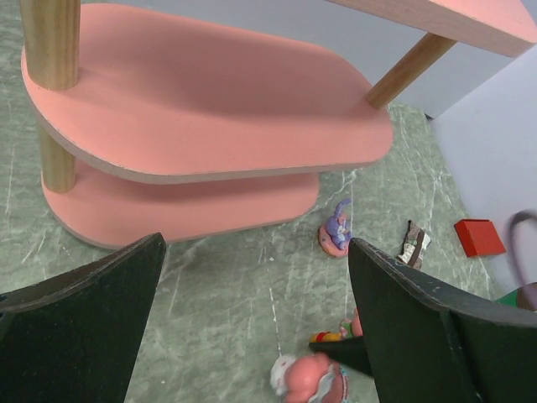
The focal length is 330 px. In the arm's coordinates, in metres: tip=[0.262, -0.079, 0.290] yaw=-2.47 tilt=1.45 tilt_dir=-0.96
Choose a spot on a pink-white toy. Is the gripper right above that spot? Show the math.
Pink-white toy: pixel (310, 378)
Where the gripper would land: (141, 335)
Offset right in the image ~ 0.131 m
Offset up in the image ~ -0.042 m
Image right, in the arm's axes = (cos(yaw), sin(yaw)) = (cos(-2.47), sin(-2.47)) = (-0.783, -0.622)
Image up, in the arm's axes = (-sin(yaw), cos(yaw)) = (0.622, -0.783)
Move = offset right * image right + offset up * image up = 0.131 * (-0.783, -0.622) + (-0.042) * (0.622, -0.783) = (-0.129, -0.049) m
Target = tip + move = (0.262, -0.079) + (-0.129, -0.049) = (0.133, -0.128) m
Distance to move = sqrt((-0.129)**2 + (-0.049)**2) = 0.138 m
Lined up (within 0.02 m)? 0.138 >= 0.02, so no
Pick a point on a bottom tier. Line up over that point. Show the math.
Bottom tier: pixel (109, 210)
Where the gripper would land: (141, 335)
Offset right in the image ~ -0.068 m
Offset up in the image ~ 0.125 m
Image right, in the arm's axes = (cos(yaw), sin(yaw)) = (cos(-2.47), sin(-2.47)) = (-0.783, -0.622)
Image up, in the arm's axes = (-sin(yaw), cos(yaw)) = (0.622, -0.783)
Move = offset right * image right + offset up * image up = -0.068 * (-0.783, -0.622) + 0.125 * (0.622, -0.783) = (0.131, -0.056) m
Target = tip + move = (0.262, -0.079) + (0.131, -0.056) = (0.393, -0.135) m
Distance to move = sqrt(0.131**2 + (-0.056)**2) = 0.142 m
Already lined up (within 0.02 m)? 0.142 >= 0.02, so no
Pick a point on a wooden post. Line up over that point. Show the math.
Wooden post: pixel (430, 49)
Where the gripper would land: (141, 335)
Offset right in the image ~ 0.195 m
Offset up in the image ~ 0.269 m
Image right, in the arm's axes = (cos(yaw), sin(yaw)) = (cos(-2.47), sin(-2.47)) = (-0.783, -0.622)
Image up, in the arm's axes = (-sin(yaw), cos(yaw)) = (0.622, -0.783)
Move = offset right * image right + offset up * image up = 0.195 * (-0.783, -0.622) + 0.269 * (0.622, -0.783) = (0.015, -0.332) m
Target = tip + move = (0.262, -0.079) + (0.015, -0.332) = (0.277, -0.411) m
Distance to move = sqrt(0.015**2 + (-0.332)**2) = 0.332 m
Already lined up (within 0.02 m)? 0.332 >= 0.02, so no
